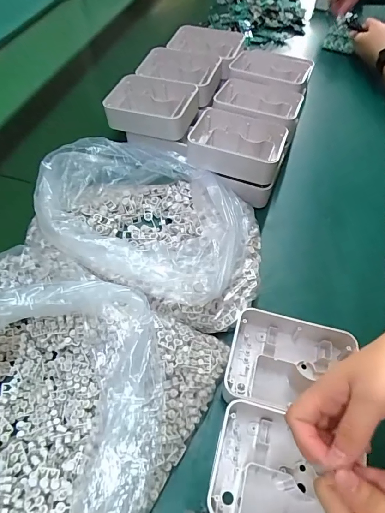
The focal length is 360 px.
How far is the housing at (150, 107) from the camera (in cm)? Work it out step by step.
Opposite edges: (103, 100), (195, 115)
Physical size ≈ 14.6 cm
Size in the image = √((195 - 103)² + (115 - 100)²) = 93 px
Distance = focal length × physical size / size in the image = 360 × 14.6 / 93 = 56.5 cm
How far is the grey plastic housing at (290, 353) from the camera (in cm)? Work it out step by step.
Opposite edges: (238, 319), (357, 349)
Physical size ≈ 13.1 cm
Size in the image = √((357 - 238)² + (349 - 319)²) = 123 px
Distance = focal length × physical size / size in the image = 360 × 13.1 / 123 = 38.3 cm
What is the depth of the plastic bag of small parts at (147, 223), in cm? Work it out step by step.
Opposite edges: (39, 165), (257, 281)
Physical size ≈ 31.7 cm
Size in the image = √((257 - 39)² + (281 - 165)²) = 247 px
Distance = focal length × physical size / size in the image = 360 × 31.7 / 247 = 46.2 cm
